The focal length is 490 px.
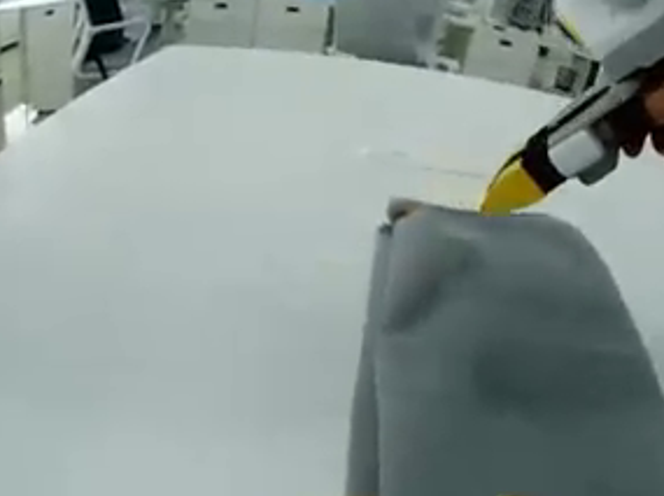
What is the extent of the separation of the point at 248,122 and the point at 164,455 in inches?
18.84

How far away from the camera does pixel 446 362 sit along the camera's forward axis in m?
0.27

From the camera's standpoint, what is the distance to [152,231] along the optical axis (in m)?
0.38

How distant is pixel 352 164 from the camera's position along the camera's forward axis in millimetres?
533

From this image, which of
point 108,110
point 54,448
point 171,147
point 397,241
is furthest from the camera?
point 108,110

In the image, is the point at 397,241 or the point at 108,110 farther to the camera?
the point at 108,110

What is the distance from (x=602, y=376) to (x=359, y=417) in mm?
155

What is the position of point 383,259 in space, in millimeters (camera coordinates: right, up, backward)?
(39, -9, -375)

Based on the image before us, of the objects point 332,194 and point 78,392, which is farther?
point 332,194

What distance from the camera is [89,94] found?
2.322 ft

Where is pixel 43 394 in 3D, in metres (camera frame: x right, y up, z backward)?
(-0.168, -0.075, -0.236)

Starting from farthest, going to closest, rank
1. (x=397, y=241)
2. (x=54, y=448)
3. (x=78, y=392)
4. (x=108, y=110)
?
(x=108, y=110) → (x=397, y=241) → (x=78, y=392) → (x=54, y=448)

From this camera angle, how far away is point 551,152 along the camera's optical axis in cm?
27.1

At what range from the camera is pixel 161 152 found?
1.709 feet

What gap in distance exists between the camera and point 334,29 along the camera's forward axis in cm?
237.1

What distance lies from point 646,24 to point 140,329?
0.34 metres

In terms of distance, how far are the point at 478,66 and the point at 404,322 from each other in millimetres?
2637

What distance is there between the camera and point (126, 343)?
27.7 cm

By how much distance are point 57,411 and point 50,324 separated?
0.07 meters

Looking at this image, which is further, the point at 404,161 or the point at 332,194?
the point at 404,161

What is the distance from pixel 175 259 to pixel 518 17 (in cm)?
364.5

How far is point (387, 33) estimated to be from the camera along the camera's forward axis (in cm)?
238.7

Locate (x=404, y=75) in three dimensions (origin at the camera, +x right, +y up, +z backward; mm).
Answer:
(136, 358, -978)
